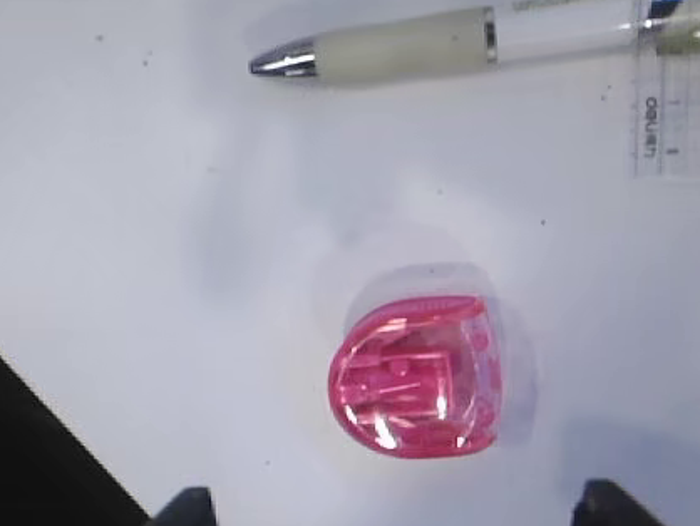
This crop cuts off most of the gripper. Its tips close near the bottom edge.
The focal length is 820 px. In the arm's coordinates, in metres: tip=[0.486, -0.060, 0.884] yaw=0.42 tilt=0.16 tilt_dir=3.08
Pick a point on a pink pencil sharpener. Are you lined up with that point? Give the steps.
Pink pencil sharpener: pixel (414, 377)
Spot straight below the gripper: (427, 338)
Offset right in the picture ≈ -0.003 m
Offset up in the picture ≈ -0.010 m
Picture right, in the arm's axes = (cos(yaw), sin(yaw)) = (cos(0.42), sin(0.42)) = (0.913, 0.408)
Picture up, in the arm's axes = (-sin(yaw), cos(yaw)) = (-0.408, 0.913)
Move = offset right × picture right + offset up × picture up = -0.003 × (0.913, 0.408) + (-0.010) × (-0.408, 0.913) = (0.001, -0.010) m
Goal = tip + move = (0.486, -0.060) + (0.001, -0.010) = (0.487, -0.070) m
Distance to move = √(0.001² + (-0.010)²) = 0.010 m
Lined up (within 0.02 m)? 0.010 < 0.02, so yes
